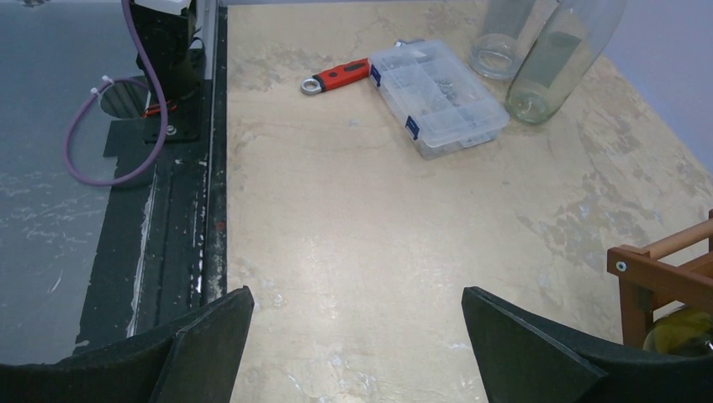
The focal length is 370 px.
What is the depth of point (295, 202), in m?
0.459
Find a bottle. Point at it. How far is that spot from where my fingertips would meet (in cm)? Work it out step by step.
Where the fingertips would meet: pixel (357, 296), depth ≈ 14.6 cm
Bottle: pixel (578, 31), depth ≈ 44.3 cm
Forward = object depth − fingertip depth = 44.3 − 14.6 = 29.7 cm
Right of the fingertips ≈ 26.7 cm
Down from the fingertips ≈ -25.1 cm
Straight-line distance = √(forward² + right² + down²) = √(29.7² + 26.7² + (-25.1)²) = 47.2 cm
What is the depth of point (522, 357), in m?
0.094
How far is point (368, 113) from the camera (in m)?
0.557
